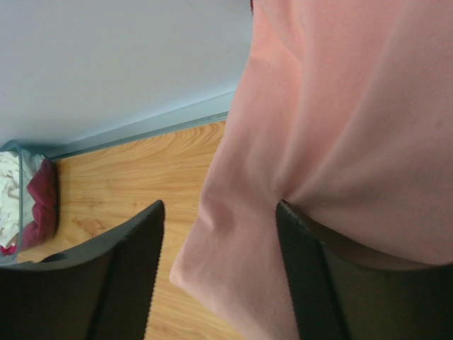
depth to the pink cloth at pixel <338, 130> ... 12 centimetres.
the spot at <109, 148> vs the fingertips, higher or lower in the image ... Higher.
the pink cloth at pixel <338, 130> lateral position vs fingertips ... Right 5 centimetres.
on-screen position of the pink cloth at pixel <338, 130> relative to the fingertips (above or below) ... Above.
